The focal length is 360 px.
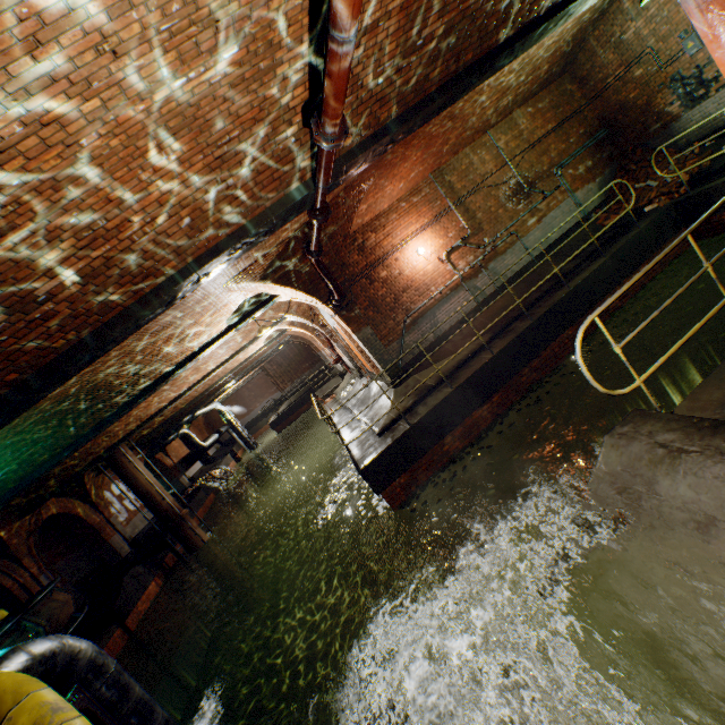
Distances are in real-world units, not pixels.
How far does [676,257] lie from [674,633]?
10.1 metres

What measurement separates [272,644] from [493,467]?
1188cm

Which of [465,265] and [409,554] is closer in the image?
[465,265]

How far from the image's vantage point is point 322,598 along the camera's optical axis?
1436 cm

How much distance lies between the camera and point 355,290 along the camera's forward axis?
9984 mm

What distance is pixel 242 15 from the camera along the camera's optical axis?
2.61 metres

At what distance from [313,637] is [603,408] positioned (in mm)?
12206

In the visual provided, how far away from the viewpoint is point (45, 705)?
2920mm

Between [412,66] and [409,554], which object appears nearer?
[412,66]

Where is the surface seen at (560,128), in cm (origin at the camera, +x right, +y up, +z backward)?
(602, 713, -1105)

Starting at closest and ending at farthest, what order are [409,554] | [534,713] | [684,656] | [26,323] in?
[684,656], [534,713], [26,323], [409,554]

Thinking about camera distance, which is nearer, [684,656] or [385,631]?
[684,656]

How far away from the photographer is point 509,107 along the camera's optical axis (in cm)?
1025

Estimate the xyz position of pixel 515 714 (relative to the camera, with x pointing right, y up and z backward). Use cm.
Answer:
(113, -258, -266)

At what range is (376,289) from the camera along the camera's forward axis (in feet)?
33.1

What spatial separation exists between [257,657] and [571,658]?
588 inches

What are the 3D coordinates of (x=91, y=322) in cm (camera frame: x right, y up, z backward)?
(-324, 48, -433)

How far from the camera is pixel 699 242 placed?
897cm

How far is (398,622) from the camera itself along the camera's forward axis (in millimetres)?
10477

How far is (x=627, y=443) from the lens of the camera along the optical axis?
3.15 m

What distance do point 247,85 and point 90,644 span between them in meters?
7.27

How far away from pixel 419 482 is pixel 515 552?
2.91 metres

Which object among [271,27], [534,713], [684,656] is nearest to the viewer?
[684,656]
